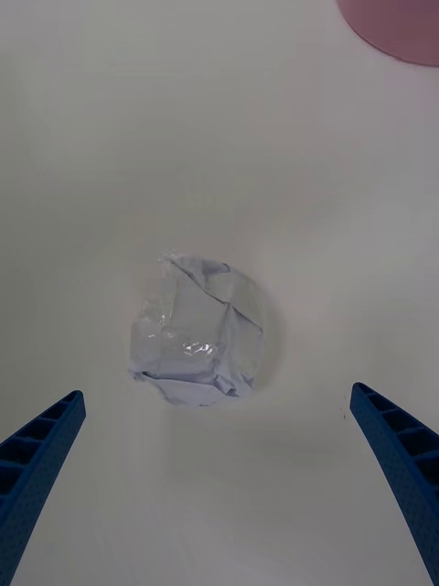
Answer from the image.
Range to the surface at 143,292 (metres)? 0.233 m
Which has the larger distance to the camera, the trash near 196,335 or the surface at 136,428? the surface at 136,428
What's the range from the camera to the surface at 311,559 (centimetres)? 19.9 cm
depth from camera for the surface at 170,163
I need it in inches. 9.8 in
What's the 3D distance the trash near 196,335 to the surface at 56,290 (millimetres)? 125 mm
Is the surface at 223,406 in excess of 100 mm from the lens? yep
